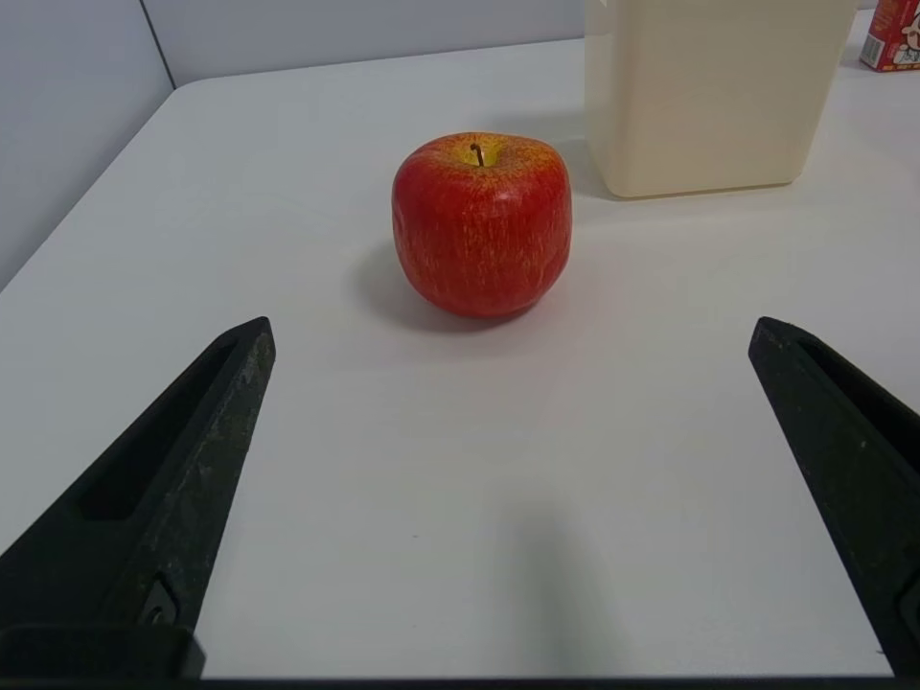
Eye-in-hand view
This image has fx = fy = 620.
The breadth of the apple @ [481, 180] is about 71 mm.
